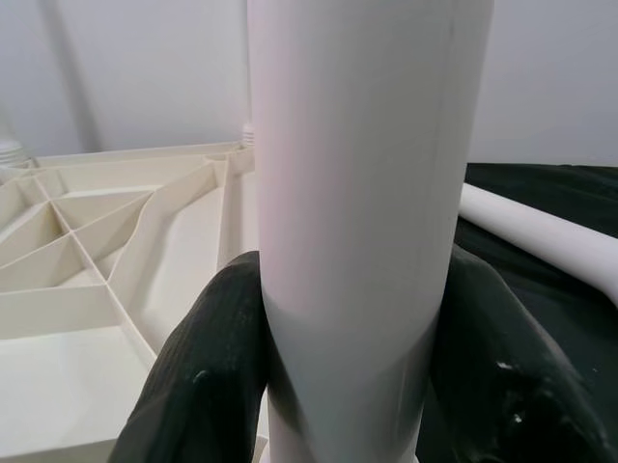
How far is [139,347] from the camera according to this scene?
0.220 metres

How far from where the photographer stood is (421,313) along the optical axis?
64 millimetres

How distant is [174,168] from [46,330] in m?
0.278

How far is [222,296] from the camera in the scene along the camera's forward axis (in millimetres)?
67

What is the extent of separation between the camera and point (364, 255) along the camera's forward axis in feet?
0.189

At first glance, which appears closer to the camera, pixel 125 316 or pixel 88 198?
pixel 125 316

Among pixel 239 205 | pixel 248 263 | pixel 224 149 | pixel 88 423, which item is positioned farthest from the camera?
pixel 224 149

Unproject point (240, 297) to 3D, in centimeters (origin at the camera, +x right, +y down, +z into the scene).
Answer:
(-1.1, 1.2, 6.8)

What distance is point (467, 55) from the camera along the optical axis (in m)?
0.054

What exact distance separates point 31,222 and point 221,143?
0.894 ft

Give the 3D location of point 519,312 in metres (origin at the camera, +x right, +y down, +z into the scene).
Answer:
(0.034, 0.014, 0.063)

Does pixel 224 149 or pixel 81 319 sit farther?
pixel 224 149

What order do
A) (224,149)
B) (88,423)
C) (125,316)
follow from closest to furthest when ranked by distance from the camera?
1. (88,423)
2. (125,316)
3. (224,149)

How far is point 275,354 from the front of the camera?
70 mm

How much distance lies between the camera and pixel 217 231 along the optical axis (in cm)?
34.8

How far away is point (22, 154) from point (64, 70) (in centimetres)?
13.7

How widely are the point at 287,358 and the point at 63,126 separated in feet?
2.172

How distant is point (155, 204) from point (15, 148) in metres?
0.258

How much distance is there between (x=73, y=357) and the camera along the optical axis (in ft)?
0.754

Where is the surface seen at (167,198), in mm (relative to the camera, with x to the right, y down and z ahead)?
(-137, -28, 385)

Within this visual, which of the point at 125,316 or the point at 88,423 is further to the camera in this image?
the point at 125,316

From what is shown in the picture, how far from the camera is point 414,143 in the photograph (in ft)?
0.178
